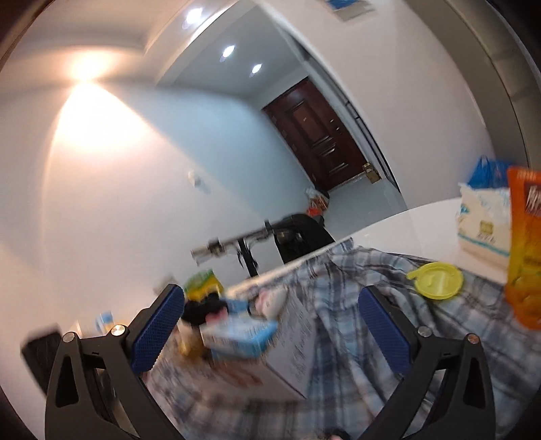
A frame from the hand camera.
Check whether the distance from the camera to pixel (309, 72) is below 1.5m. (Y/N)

N.

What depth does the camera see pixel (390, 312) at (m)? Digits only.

0.073

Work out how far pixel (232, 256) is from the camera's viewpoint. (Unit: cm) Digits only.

146.3

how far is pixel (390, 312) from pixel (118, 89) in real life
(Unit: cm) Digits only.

199.4

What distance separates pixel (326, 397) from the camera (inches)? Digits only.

6.9

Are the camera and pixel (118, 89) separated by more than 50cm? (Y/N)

Y.

